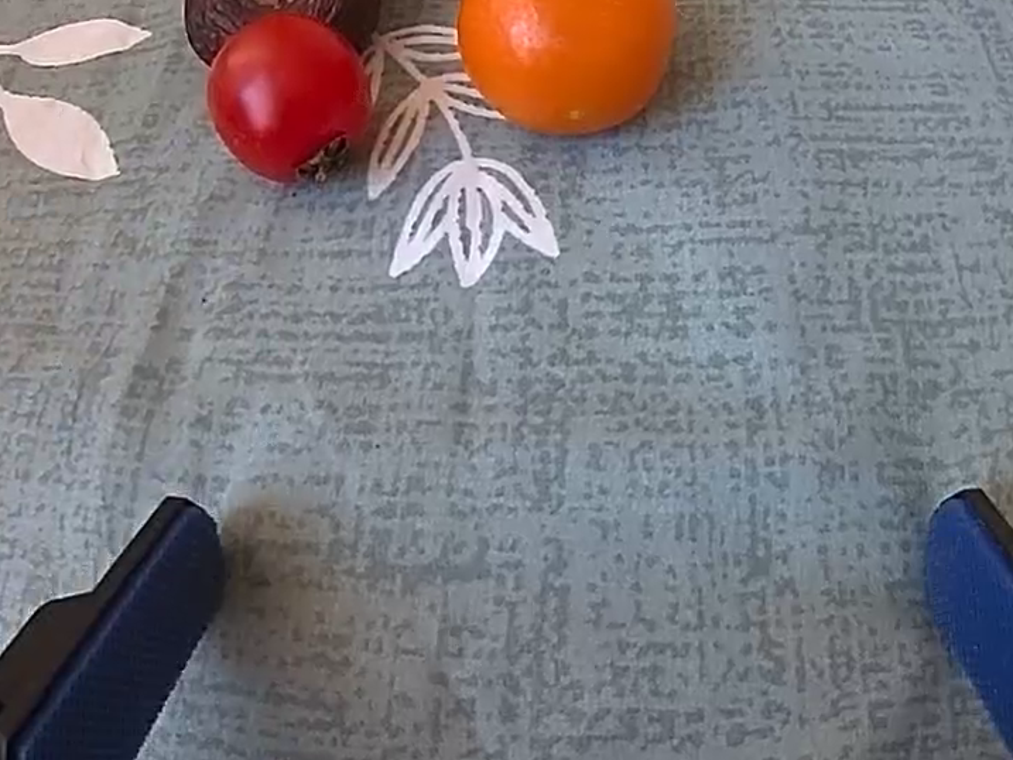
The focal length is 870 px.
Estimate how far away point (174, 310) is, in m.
0.136
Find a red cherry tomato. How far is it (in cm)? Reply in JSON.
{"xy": [286, 93], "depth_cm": 13.5}
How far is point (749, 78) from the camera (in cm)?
15.5
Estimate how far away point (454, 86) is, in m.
0.162
